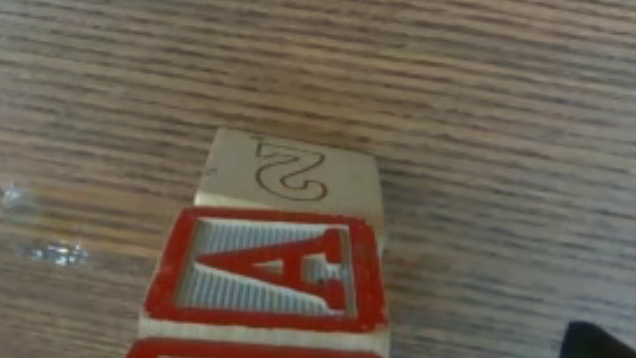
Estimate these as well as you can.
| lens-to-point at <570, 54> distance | 13.7 centimetres |
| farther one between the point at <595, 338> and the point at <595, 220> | the point at <595, 220> |
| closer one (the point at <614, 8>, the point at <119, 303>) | the point at <614, 8> |
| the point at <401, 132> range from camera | 14.3 centimetres |
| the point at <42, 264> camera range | 15.5 centimetres |
